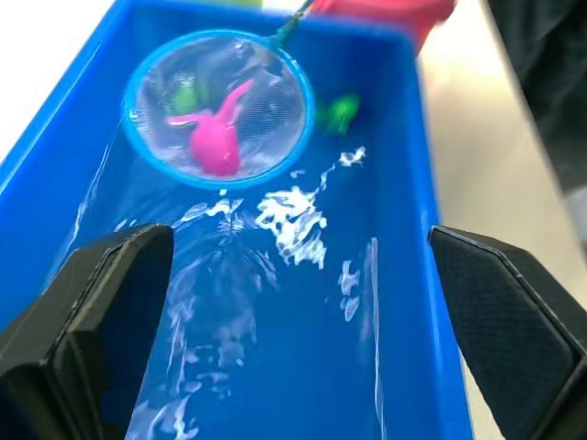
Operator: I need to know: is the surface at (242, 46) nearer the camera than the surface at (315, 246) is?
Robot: Yes
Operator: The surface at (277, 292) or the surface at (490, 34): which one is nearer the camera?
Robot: The surface at (277, 292)
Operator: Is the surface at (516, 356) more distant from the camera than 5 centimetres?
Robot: Yes
